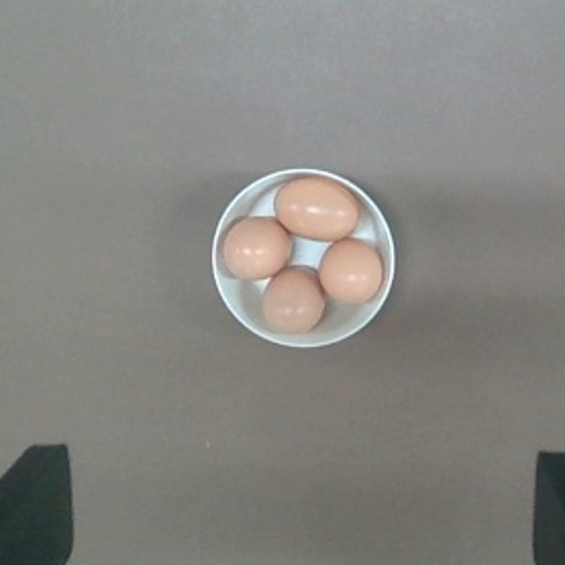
**Exceeds 0.05 m in width: the bowl?**
yes

**camera to the bowl distance pls
Give it in metres.**
0.524 m

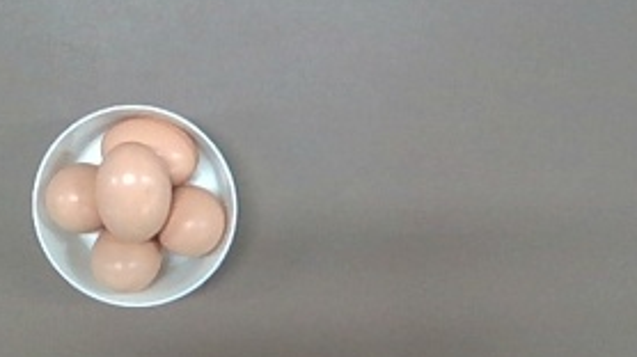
**camera to the bowl distance pls
Give it in metres.**
0.531 m

